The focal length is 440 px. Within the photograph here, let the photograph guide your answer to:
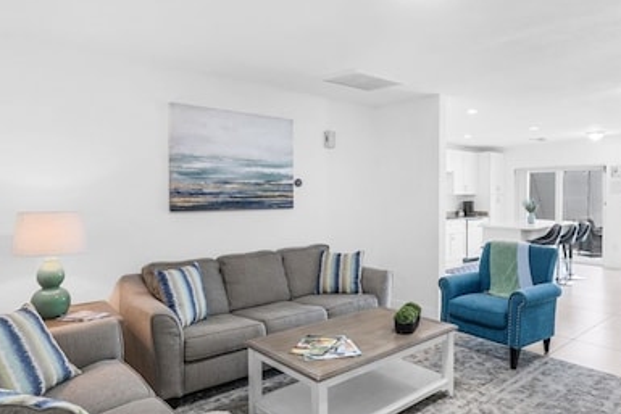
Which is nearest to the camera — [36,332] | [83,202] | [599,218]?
[36,332]

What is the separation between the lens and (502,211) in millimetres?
8850

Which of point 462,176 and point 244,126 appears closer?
point 244,126

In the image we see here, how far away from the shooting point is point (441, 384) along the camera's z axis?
2.80 meters

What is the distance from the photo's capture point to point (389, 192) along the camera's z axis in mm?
4963

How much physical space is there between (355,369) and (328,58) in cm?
229

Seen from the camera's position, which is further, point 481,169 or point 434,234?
point 481,169

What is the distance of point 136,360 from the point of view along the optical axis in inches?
121

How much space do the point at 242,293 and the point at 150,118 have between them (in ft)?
5.25

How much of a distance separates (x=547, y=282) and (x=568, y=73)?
1796 millimetres

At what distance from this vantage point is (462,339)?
13.1ft

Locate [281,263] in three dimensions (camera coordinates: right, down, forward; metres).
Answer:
(-0.24, 0.52, 4.11)

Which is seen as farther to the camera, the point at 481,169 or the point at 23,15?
the point at 481,169

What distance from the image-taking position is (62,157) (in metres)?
3.35

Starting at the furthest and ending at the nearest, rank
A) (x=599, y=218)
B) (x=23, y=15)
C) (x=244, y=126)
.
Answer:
(x=599, y=218)
(x=244, y=126)
(x=23, y=15)

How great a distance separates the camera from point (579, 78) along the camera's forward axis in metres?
3.66

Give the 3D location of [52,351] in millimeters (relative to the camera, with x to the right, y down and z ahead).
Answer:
(-1198, 686, 2249)

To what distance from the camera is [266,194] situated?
4304mm

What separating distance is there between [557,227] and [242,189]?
4.60 meters

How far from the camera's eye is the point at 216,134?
4.01 metres

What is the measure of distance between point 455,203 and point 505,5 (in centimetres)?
700

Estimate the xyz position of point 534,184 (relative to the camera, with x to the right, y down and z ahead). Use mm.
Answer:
(4685, -469, 8677)

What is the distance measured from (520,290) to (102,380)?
9.37 ft
